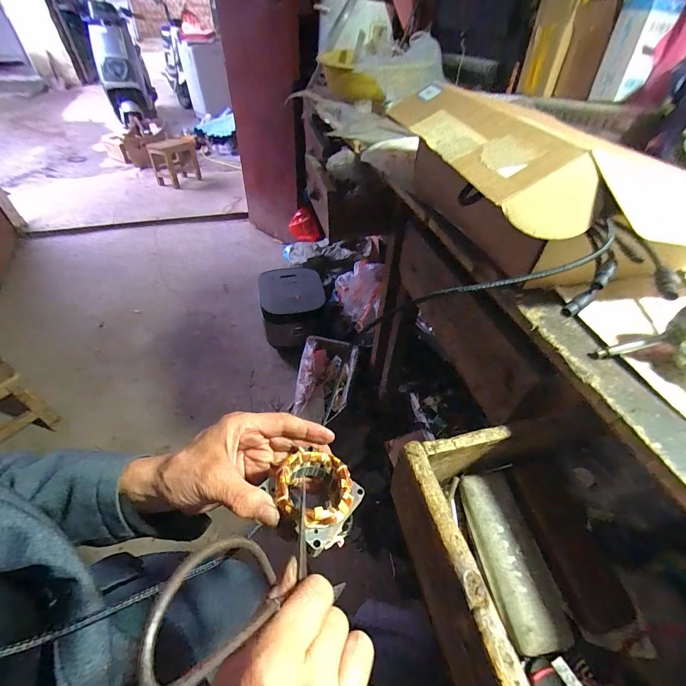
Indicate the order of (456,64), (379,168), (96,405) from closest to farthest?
(379,168) < (456,64) < (96,405)

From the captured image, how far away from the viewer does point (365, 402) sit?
109.0cm

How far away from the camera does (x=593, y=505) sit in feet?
1.162

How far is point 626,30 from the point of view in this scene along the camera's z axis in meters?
0.658

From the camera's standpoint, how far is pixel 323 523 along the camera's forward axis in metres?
0.251

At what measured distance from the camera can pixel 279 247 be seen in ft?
5.905

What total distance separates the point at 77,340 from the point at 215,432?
1.445m

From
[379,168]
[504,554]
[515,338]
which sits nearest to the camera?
[504,554]

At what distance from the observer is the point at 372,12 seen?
120.2cm

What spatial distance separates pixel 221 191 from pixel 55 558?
2464 millimetres

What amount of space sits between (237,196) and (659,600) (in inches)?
95.67

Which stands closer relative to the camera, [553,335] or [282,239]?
[553,335]

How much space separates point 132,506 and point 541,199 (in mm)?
455

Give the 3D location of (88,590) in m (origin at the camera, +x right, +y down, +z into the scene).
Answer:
(-0.161, 0.157, 0.212)

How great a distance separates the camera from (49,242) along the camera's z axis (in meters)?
1.704

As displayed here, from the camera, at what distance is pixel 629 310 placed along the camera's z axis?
364 millimetres

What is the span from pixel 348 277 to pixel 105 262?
1238 millimetres

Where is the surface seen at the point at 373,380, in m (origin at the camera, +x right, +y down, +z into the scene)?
(0.099, 0.120, 1.072)

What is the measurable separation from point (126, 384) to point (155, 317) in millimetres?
330

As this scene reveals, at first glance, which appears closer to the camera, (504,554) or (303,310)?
(504,554)

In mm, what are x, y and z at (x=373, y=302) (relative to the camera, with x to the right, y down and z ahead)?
(115, -153, 1274)

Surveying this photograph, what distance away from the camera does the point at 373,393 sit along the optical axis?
3.545 ft

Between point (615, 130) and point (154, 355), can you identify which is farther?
point (154, 355)
